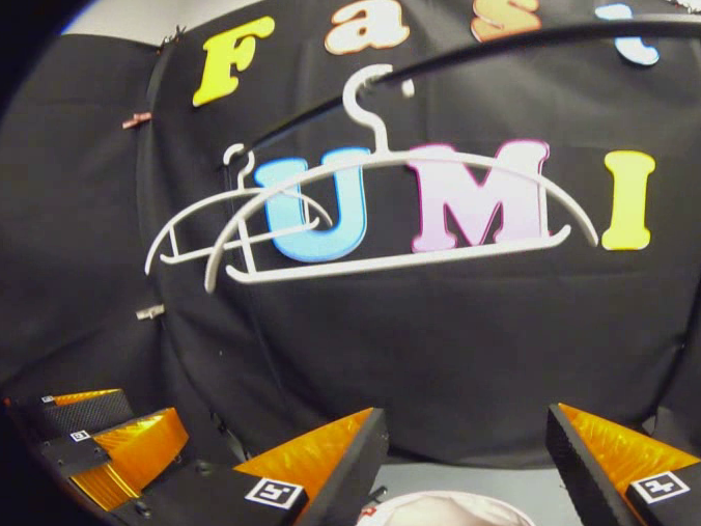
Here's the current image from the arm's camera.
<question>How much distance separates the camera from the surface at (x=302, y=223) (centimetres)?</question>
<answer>Around 91.4 cm</answer>
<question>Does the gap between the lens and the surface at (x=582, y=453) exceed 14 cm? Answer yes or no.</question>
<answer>No</answer>
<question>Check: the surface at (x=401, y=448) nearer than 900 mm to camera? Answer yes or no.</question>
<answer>No</answer>
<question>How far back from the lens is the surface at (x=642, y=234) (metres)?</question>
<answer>Around 0.655 m</answer>
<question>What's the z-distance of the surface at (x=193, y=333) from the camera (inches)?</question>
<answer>Around 40.6 in</answer>
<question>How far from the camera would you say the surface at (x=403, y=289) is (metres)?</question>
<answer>Around 0.884 m</answer>
